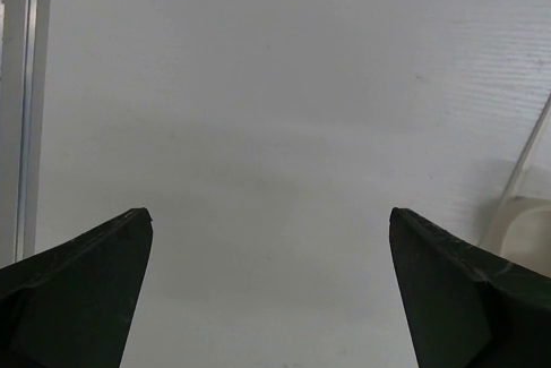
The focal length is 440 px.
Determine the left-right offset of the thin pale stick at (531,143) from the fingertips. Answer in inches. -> 5.4 inches right
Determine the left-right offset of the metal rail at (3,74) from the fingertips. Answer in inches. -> 8.1 inches left
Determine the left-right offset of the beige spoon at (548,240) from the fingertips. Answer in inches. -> 5.7 inches right
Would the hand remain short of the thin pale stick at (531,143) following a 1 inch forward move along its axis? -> yes
